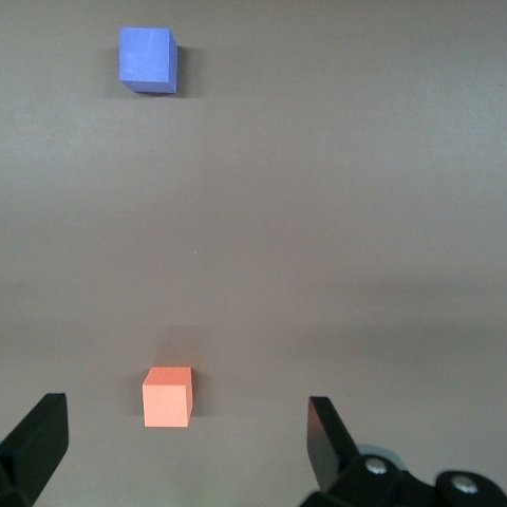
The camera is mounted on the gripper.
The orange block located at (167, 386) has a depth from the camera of 0.56 metres.
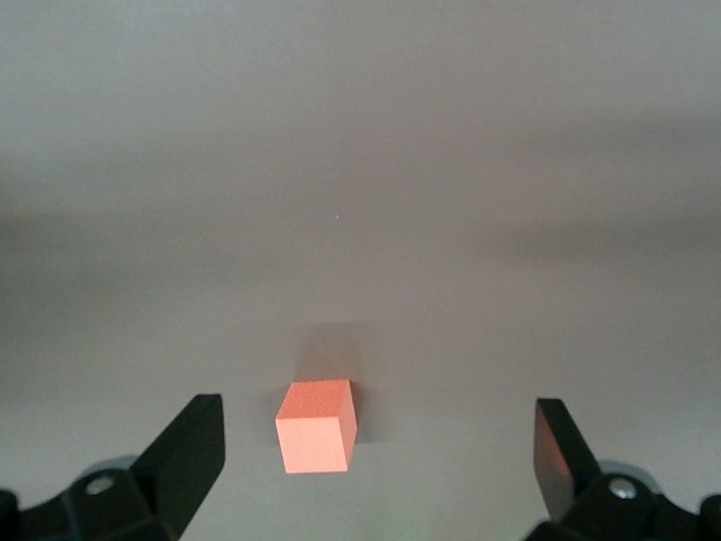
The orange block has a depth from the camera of 0.49 metres.
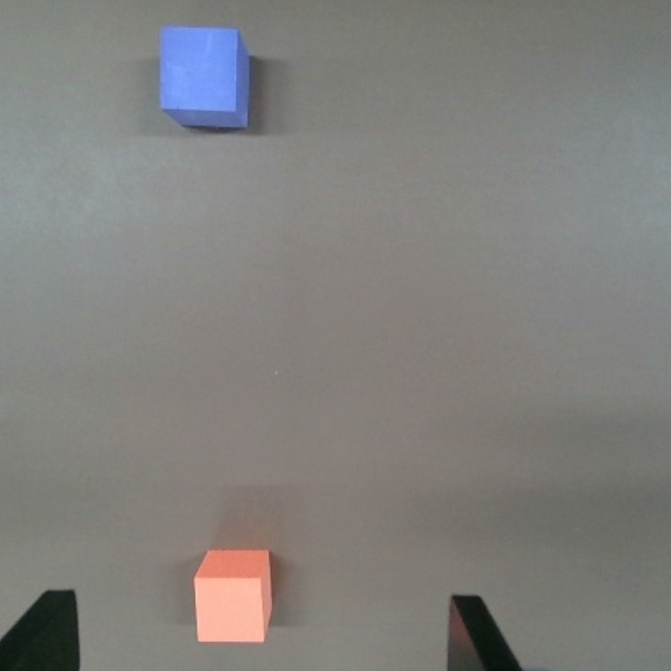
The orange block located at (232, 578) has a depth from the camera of 0.56 metres.
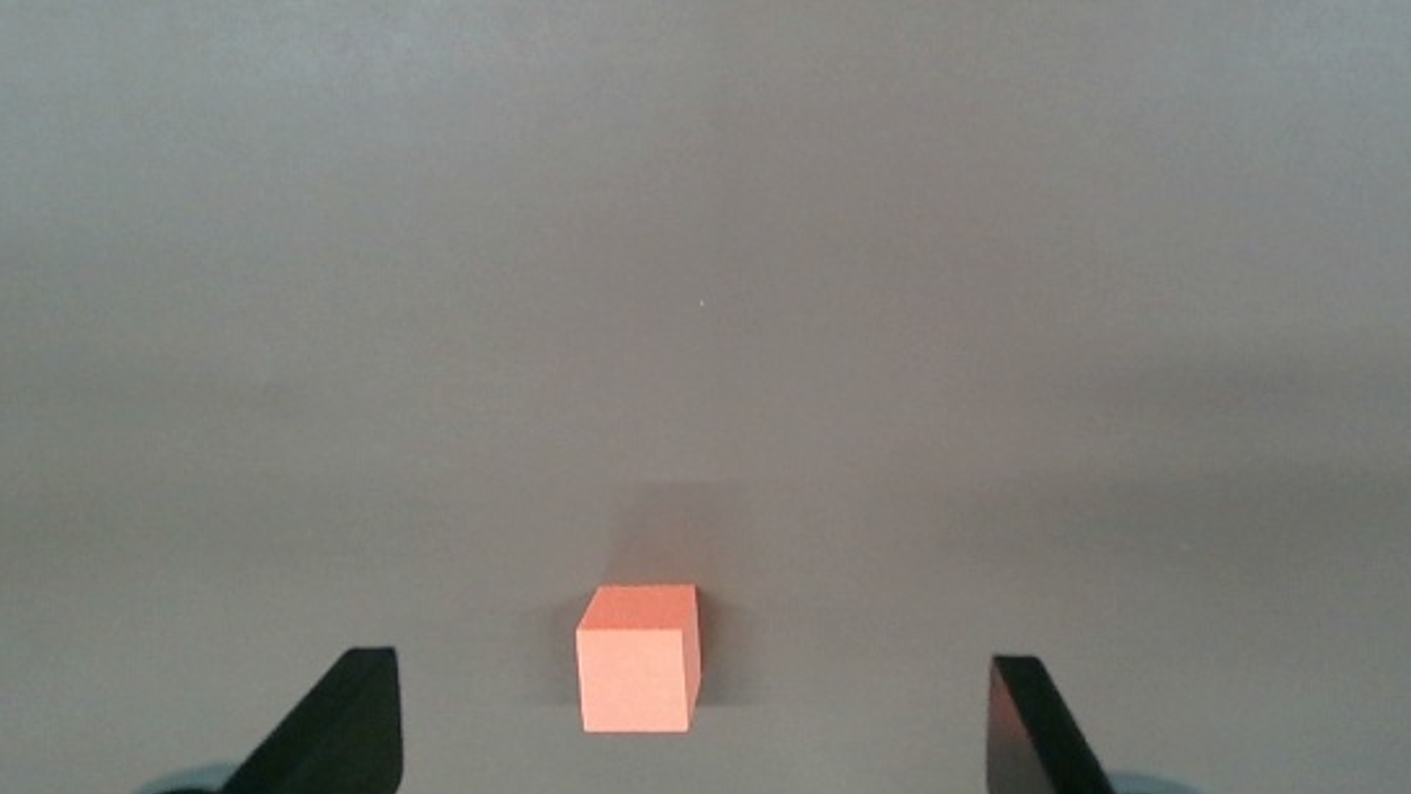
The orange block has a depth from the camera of 0.56 metres.
